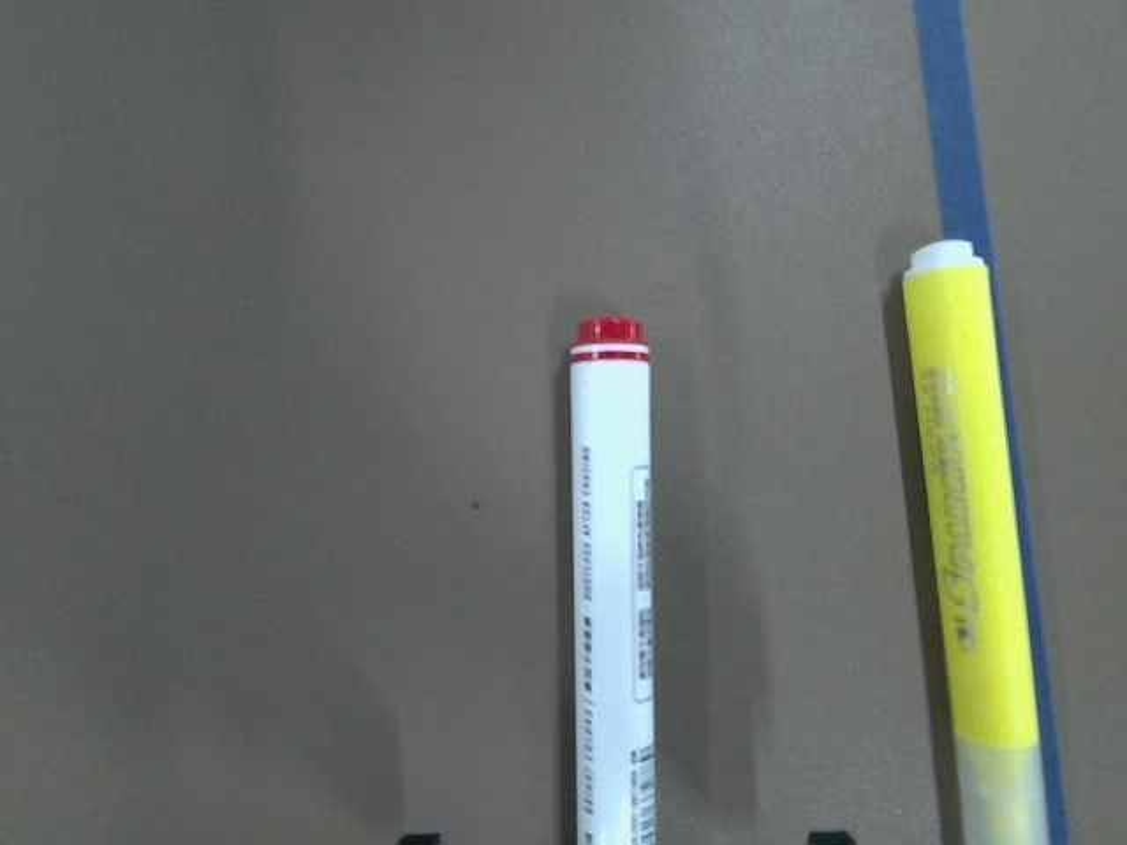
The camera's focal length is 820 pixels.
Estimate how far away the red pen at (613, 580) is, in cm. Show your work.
True span ≈ 1.5 cm
Edges: (572, 581), (651, 580)
Apparent span = sqrt((651 - 572)^2 + (581 - 580)^2) = 79 px
Depth = focal length * true span / apparent span = 820 * 1.5 / 79 = 15.6 cm
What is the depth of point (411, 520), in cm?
16.9
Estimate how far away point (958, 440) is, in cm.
15.4
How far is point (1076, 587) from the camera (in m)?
0.17
